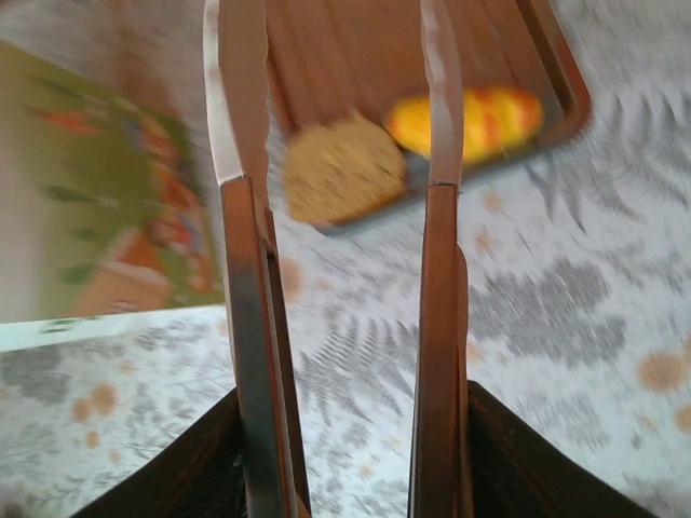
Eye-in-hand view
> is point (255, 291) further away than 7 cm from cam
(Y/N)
Y.
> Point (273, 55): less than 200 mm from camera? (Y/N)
N.
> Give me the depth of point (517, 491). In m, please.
0.062 m.
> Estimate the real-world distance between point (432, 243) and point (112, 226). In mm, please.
309 mm.
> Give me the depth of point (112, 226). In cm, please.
32.4 cm.
